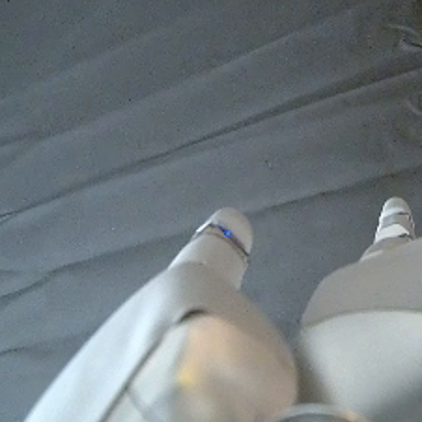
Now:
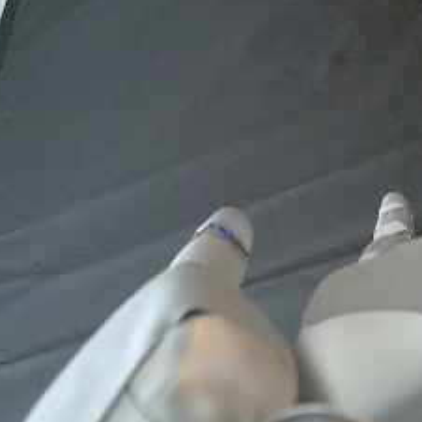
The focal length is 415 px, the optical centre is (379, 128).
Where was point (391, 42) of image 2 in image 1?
out of view
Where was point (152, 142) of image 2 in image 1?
[115, 11]
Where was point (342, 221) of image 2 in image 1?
[307, 73]
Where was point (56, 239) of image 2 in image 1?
[39, 107]
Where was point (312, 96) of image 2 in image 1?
out of view
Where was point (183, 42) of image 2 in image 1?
out of view
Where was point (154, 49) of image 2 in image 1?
out of view
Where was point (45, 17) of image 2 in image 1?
out of view
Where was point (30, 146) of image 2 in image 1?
out of view
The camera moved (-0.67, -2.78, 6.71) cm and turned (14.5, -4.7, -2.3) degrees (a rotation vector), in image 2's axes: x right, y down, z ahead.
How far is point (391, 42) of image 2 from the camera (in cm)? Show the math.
Same point in image 1: out of view, so can't triangulate
Estimated depth: about 54.8 cm
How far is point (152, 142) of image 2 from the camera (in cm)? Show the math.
Same point in image 1: (115, 11)
Lens distortion: small, but non-square pixels can throw off triangulation
Estimated depth: about 57.9 cm
